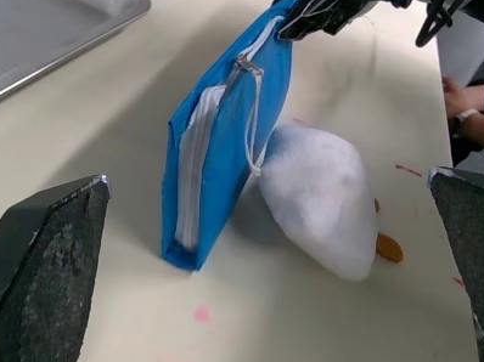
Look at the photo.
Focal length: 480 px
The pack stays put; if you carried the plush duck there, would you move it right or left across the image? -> Left
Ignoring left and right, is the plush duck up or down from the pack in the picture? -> Down
